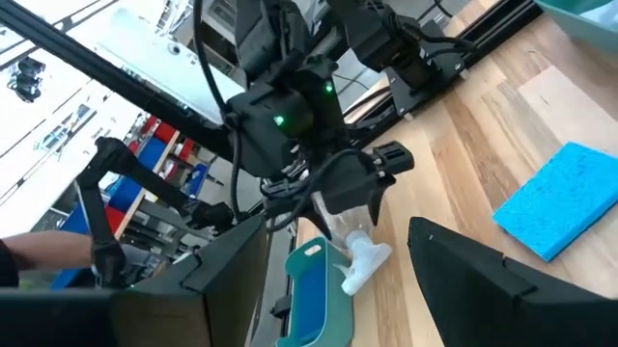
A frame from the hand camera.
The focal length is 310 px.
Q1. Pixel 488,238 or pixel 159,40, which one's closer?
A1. Pixel 488,238 is the nearer one.

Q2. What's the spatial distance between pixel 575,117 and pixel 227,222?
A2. My estimate is 73.6 cm.

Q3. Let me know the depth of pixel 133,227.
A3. Depth: 312.1 cm.

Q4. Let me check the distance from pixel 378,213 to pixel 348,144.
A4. About 11.1 cm.

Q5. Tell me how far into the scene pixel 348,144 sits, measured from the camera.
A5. Roughly 35.0 cm from the viewpoint.

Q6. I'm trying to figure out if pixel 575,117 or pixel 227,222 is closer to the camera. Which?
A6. That's pixel 575,117.

